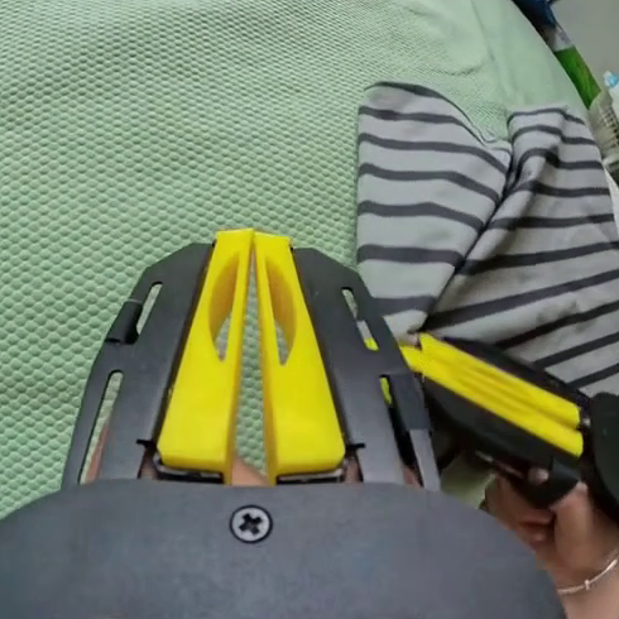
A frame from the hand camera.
### What's the depth of point (75,14) in this frame?
185 mm

### Which has the larger distance to the camera, point (62,278) or point (166,147)?
point (166,147)

### How far away from the viewer does point (369,0) sit?
350 mm

### From the camera, how far is point (444,130)?
301 mm

### Which of the two, point (326,366) or point (435,272), is further from the camera?
point (435,272)

### Determine the distance from point (369,0) to point (75,14).
359 mm

### Now find how far point (326,366) is from point (435,272).
204 mm

### what's the real distance point (62,278) to point (166,147)
110 mm

